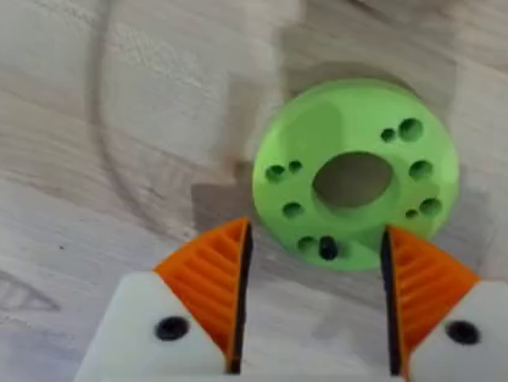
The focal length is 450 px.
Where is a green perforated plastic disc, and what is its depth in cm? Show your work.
Position in the image: (356, 116)
Edges: (265, 223), (439, 122)
Apparent span = sqrt((439 - 265)^2 + (223 - 122)^2) = 201 px
Actual span: about 8.5 cm
Depth = focal length * actual span / apparent span = 450 * 8.5 / 201 = 19.0 cm
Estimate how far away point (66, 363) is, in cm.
27.5
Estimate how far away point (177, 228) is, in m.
0.227
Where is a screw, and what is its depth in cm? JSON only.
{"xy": [172, 327], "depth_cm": 15.3}
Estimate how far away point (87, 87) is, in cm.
19.2
